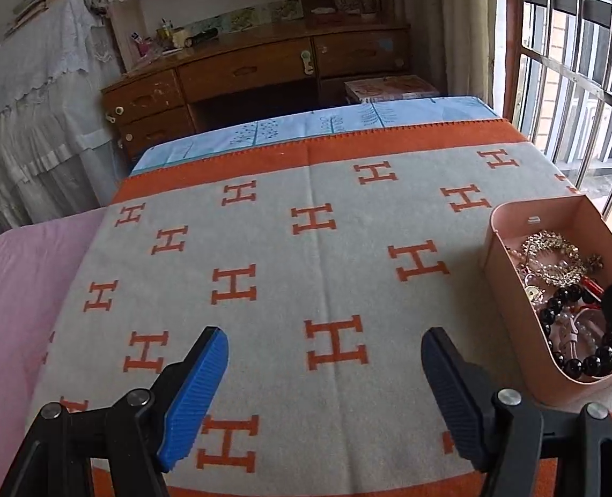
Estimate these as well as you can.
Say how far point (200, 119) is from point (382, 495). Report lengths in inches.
51.2
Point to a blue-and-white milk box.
no blue-and-white milk box in view
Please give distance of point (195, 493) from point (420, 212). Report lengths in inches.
13.1
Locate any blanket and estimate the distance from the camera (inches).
(280, 278), 12.0 inches
